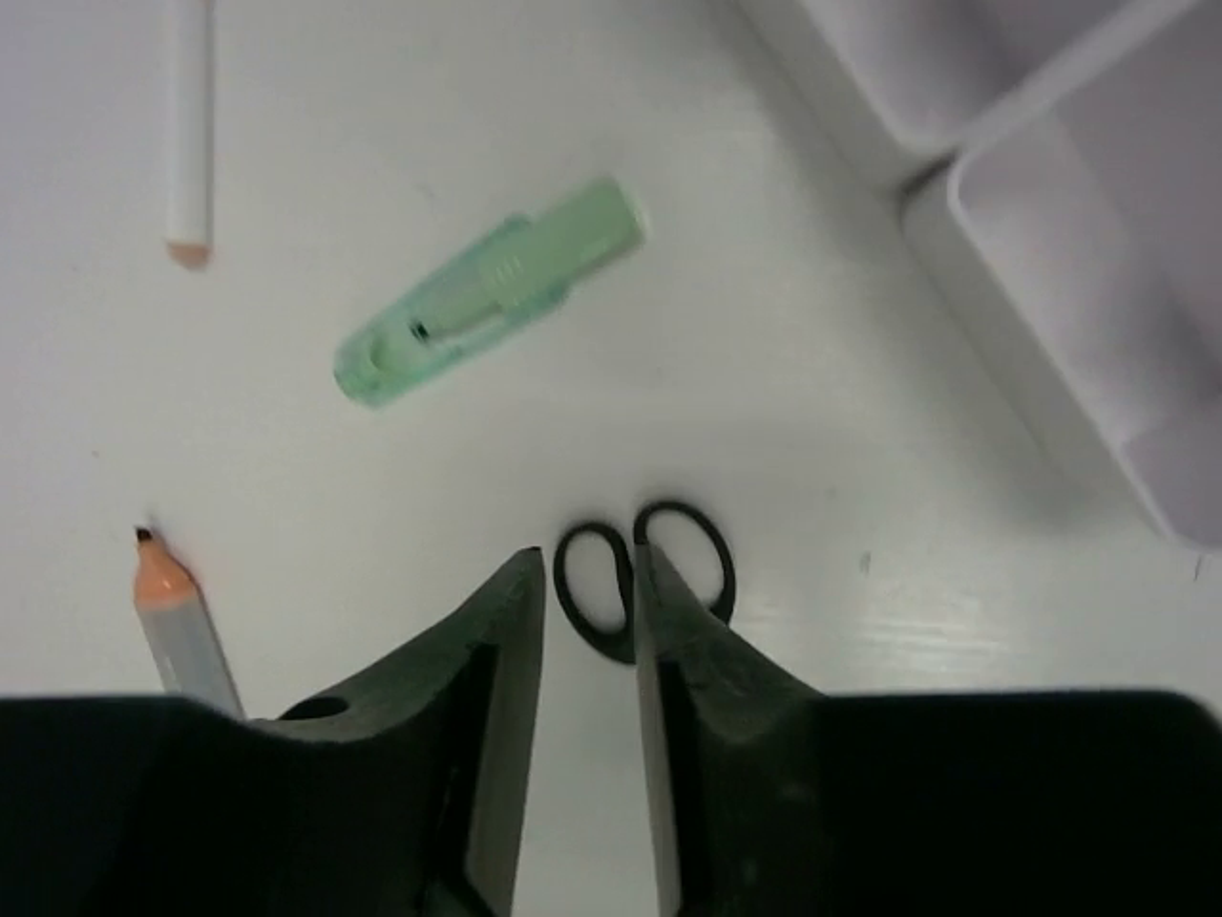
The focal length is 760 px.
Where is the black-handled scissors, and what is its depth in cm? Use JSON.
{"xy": [617, 644], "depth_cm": 25.2}
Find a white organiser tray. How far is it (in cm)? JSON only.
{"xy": [1066, 237], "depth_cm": 20.0}
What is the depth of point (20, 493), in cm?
29.3
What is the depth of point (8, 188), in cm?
26.4
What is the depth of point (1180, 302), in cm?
19.7
